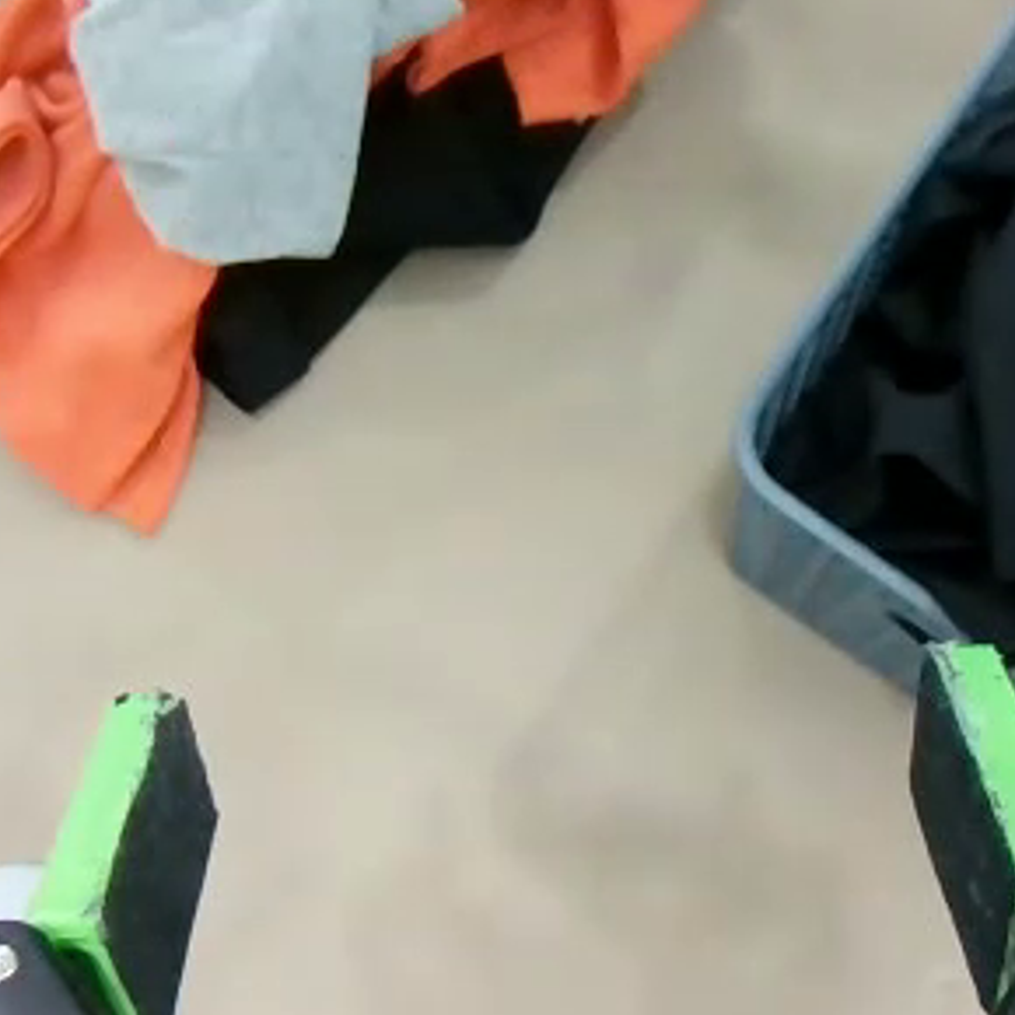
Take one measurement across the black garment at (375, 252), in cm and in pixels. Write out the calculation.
True size ≈ 16.1 cm
Edges: (245, 407), (512, 92)
Apparent size = √((512 − 245)² + (407 − 92)²) = 413 px
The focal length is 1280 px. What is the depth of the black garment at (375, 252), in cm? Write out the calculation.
Distance = focal length × true size ÷ apparent size = 1280 × 16.1 ÷ 413 = 49.9 cm
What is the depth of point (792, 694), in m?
0.450
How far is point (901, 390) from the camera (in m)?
0.361
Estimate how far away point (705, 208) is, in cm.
51.9
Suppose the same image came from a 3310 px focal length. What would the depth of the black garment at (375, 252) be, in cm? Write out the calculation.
Distance = focal length × true size ÷ apparent size = 3310 × 16.1 ÷ 413 = 129.0 cm
